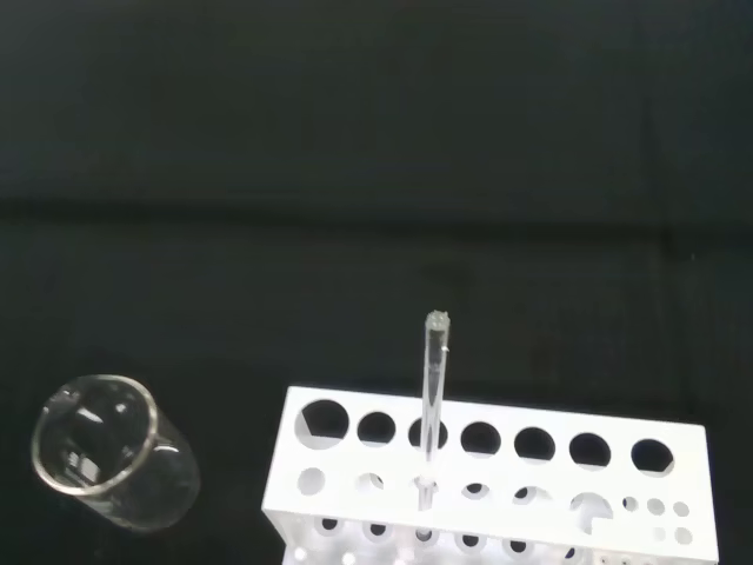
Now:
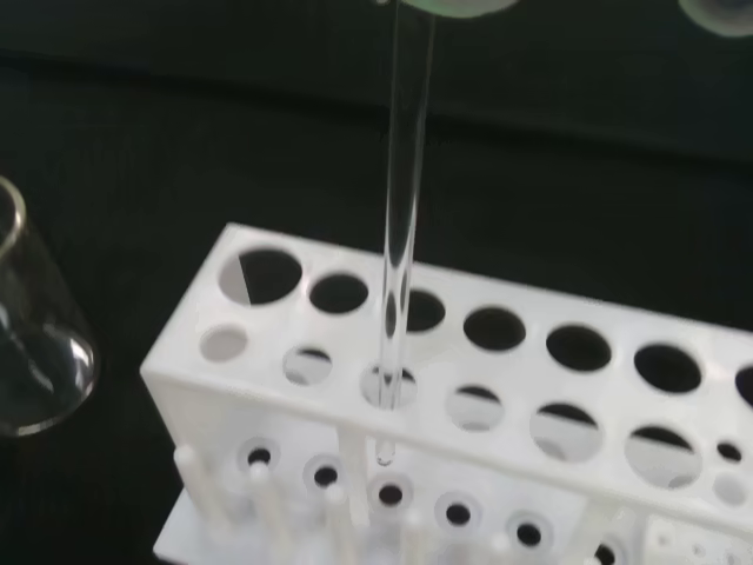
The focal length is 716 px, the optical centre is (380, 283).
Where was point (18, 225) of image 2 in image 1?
[153, 418]
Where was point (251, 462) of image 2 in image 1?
[325, 526]
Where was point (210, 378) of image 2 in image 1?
[308, 508]
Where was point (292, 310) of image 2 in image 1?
[348, 446]
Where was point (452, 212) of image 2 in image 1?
[428, 296]
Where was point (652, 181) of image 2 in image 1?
[573, 245]
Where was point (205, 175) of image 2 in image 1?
[234, 293]
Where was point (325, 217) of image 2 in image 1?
[334, 316]
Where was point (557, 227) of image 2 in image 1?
[507, 298]
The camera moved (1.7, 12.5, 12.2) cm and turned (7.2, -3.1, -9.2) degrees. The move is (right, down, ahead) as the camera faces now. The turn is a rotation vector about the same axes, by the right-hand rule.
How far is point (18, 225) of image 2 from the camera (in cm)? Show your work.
Match in image 1: (153, 418)
Lens distortion: small
With the camera's turn undone = (153, 418) rotated by (-7.2, 3.1, 9.2) degrees = (163, 474)
Parallax in y = 474 − 225 = 249 px
Pixels from centre = 474 − 283 = 191 px
Depth = (focal length × move down − pixels from centre × move ahead) ÷ parallax = (716 × 12.5 − 191 × 12.2) ÷ 249 = (8950 − 2330.2) ÷ 249 = 6619.8 ÷ 249 = 26.6 cm
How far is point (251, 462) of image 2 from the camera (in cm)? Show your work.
Match in image 1: (325, 526)
Lens distortion: small
With the camera's turn undone = (325, 526) rotated by (-7.2, 3.1, 9.2) degrees = (315, 620)
Parallax in y = 620 − 462 = 158 px
Pixels from centre = 620 − 283 = 337 px
Depth = (focal length × move down − pixels from centre × move ahead) ÷ parallax = (716 × 12.5 − 337 × 12.2) ÷ 158 = (8950 − 4111.4) ÷ 158 = 4838.6 ÷ 158 = 30.6 cm
